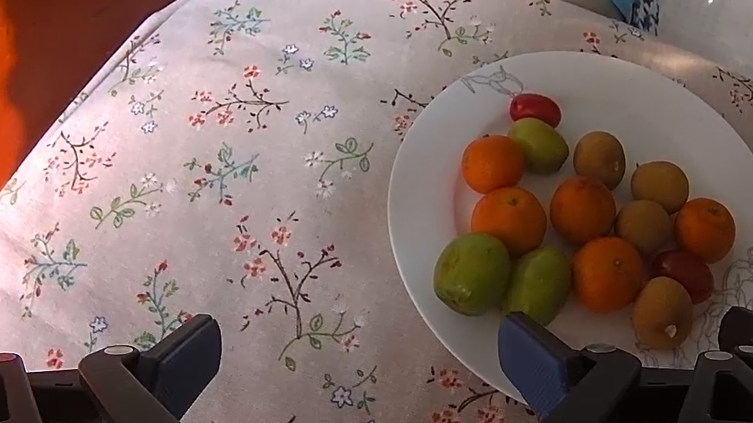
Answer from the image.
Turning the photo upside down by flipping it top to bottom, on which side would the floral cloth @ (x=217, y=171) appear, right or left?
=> left
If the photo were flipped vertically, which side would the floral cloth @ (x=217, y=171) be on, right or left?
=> left
